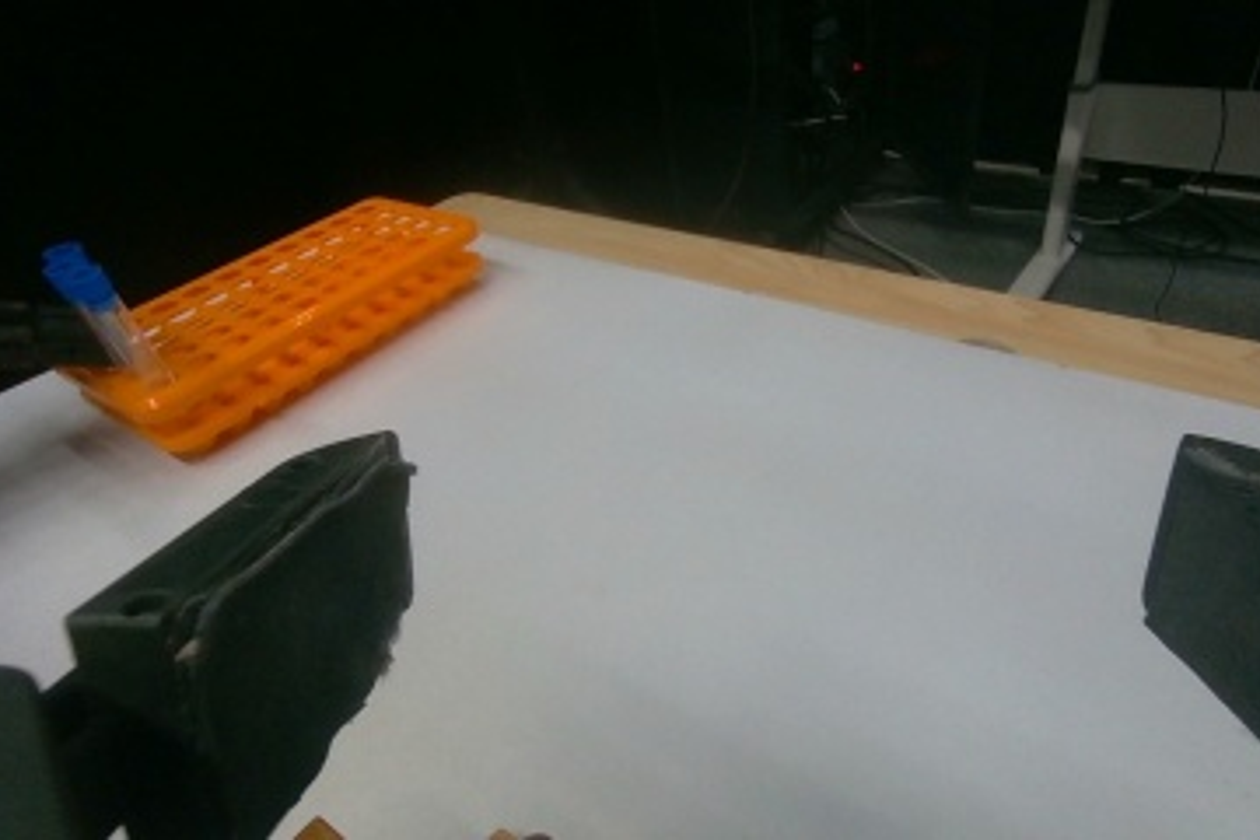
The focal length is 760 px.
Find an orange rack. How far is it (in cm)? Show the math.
Position in the image: (271, 323)
Endpoints: (118, 416), (438, 210)
Size in pixels = √((438 - 118)² + (416 - 210)²) = 381 px
Physical size ≈ 24.4 cm
Depth = focal length × physical size / size in pixels = 760 × 24.4 / 381 = 48.7 cm
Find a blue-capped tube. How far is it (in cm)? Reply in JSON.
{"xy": [78, 278], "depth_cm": 35.8}
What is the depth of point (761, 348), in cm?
45.4
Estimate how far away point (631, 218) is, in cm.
174.3
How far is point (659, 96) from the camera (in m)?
1.56
